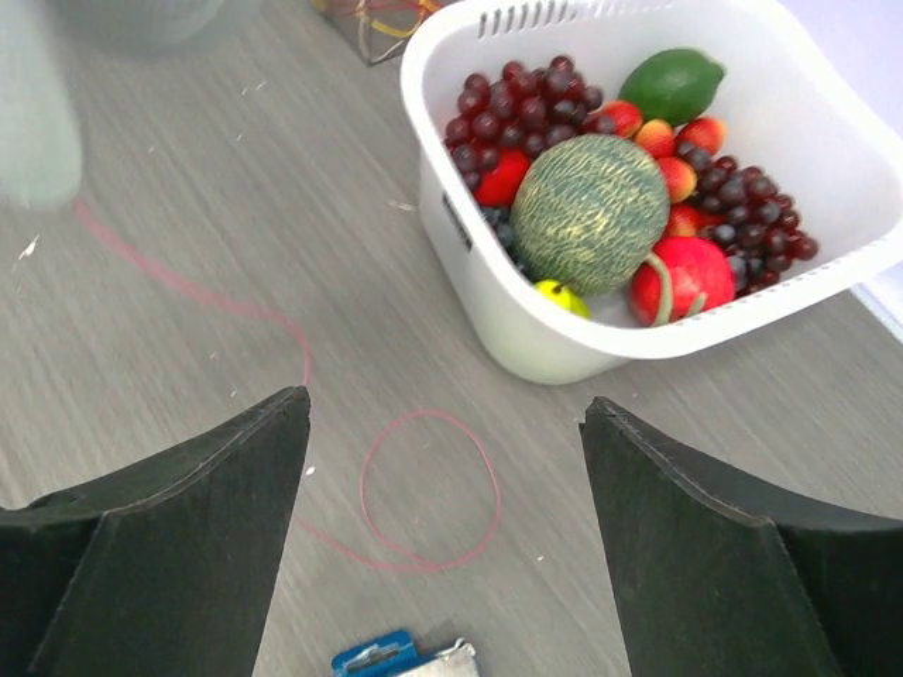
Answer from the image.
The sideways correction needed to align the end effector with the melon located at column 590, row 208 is 94mm to the right.
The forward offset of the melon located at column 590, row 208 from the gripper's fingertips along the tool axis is 225mm.
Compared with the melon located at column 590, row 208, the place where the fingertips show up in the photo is lower.
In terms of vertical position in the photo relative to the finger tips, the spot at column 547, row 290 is further up.
